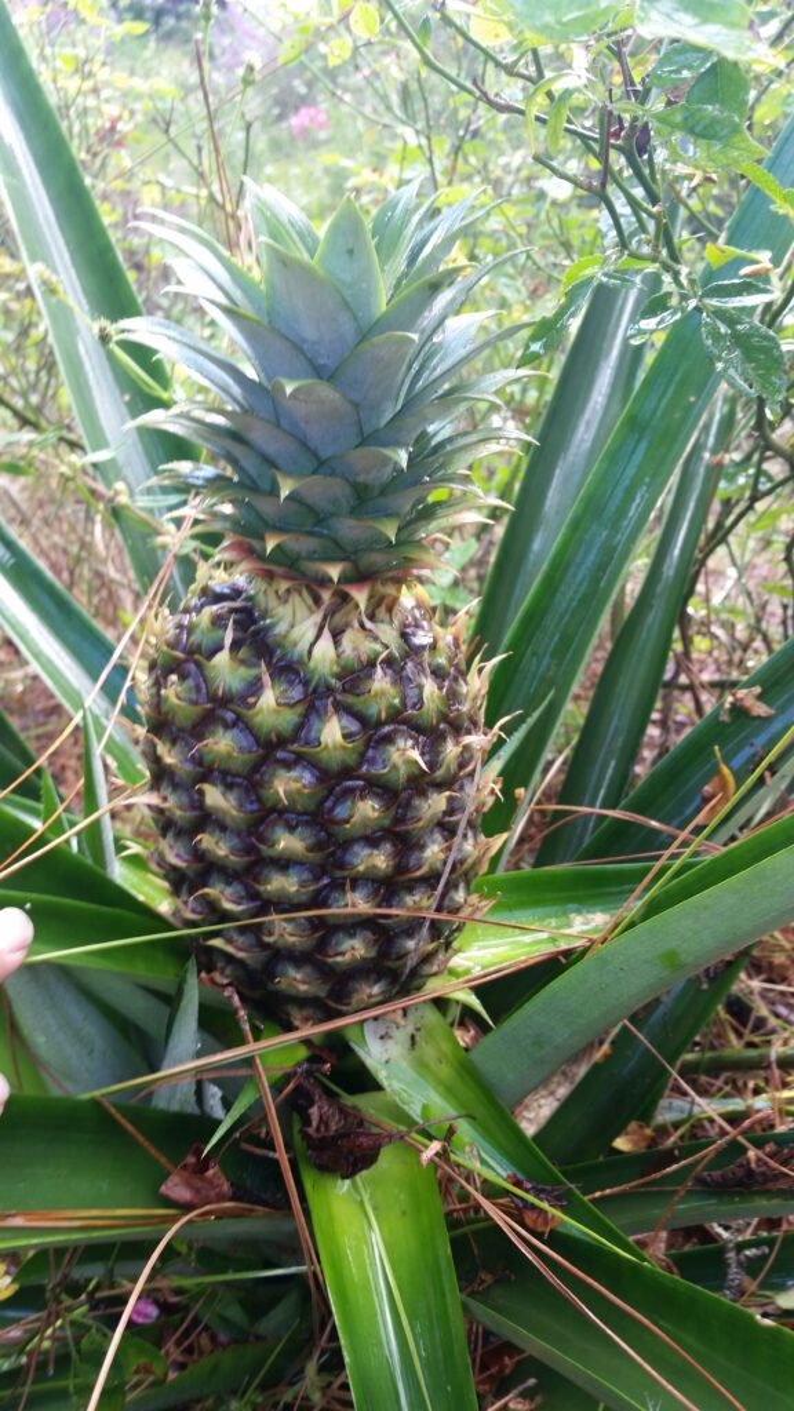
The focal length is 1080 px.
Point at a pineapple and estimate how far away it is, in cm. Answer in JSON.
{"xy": [321, 609], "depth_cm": 36.7}
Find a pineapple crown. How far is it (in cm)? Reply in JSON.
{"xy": [332, 385], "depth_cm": 34.6}
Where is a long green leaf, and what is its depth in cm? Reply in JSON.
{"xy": [638, 652], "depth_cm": 49.9}
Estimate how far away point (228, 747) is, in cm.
35.6
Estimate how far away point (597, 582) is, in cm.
46.2
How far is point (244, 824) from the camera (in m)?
0.362
